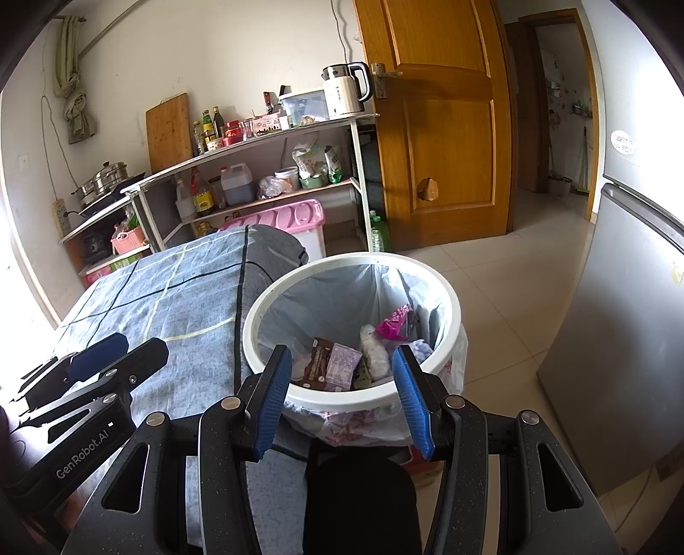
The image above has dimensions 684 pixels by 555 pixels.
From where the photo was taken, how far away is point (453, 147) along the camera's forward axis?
108.8 cm

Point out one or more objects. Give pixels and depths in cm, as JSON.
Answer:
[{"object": "bin", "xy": [449, 299], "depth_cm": 26.9}]

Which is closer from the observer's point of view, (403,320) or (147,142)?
(403,320)

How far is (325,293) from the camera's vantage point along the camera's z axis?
0.388m

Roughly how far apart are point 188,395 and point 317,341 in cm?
17.7

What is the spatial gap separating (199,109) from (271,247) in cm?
122.7

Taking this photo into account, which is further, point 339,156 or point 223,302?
point 339,156

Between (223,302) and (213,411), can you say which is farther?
(223,302)

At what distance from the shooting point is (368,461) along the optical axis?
274mm

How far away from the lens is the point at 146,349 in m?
0.118

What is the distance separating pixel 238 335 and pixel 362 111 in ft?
3.161

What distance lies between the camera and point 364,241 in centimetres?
143.9

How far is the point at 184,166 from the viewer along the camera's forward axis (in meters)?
0.900

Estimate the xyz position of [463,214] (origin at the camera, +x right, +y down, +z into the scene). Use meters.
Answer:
(0.672, -0.395, 1.293)

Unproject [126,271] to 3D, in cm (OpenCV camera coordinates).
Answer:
(-56.1, -4.0, 52.1)

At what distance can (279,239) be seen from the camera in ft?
1.996

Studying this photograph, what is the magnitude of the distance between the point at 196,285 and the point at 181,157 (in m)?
1.248

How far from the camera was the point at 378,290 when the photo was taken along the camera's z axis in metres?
0.382
